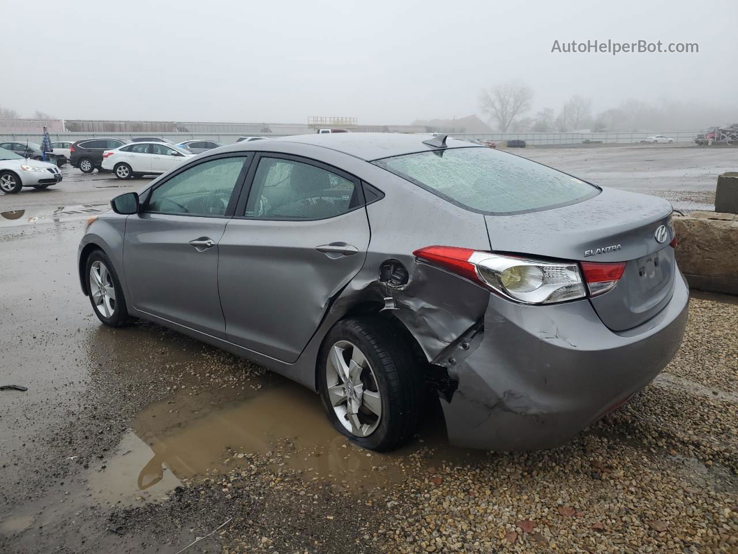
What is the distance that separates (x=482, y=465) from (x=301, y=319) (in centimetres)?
119

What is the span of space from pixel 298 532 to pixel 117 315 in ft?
10.1

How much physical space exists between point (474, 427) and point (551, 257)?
814mm

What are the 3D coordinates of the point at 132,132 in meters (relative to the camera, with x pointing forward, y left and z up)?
(58.66, 23.03, 14.06)

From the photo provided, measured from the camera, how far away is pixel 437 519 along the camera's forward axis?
256 centimetres

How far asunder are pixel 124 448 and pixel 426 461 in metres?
1.62

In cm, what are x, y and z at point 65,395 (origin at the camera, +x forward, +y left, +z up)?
(392, 197, -77)

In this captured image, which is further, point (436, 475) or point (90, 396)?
point (90, 396)

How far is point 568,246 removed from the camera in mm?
2498

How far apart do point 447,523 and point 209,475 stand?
47.0 inches

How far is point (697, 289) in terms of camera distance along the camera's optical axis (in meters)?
5.65

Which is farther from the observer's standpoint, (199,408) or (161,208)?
(161,208)

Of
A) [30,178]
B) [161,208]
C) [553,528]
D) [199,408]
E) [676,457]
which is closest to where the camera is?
[553,528]

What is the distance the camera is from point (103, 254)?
4930 mm

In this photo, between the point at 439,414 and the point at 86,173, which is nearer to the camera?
the point at 439,414

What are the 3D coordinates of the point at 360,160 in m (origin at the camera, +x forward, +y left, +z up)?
(3.23, 0.05, 0.63)

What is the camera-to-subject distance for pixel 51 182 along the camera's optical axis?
18625 mm

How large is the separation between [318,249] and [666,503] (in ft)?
6.45

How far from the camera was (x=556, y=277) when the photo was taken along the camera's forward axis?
8.13 feet

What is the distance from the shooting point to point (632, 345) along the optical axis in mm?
2588

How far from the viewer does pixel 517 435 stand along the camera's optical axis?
2576 mm

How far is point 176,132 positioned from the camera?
59.0 meters

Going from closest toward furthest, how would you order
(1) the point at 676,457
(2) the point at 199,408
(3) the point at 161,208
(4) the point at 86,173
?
(1) the point at 676,457, (2) the point at 199,408, (3) the point at 161,208, (4) the point at 86,173
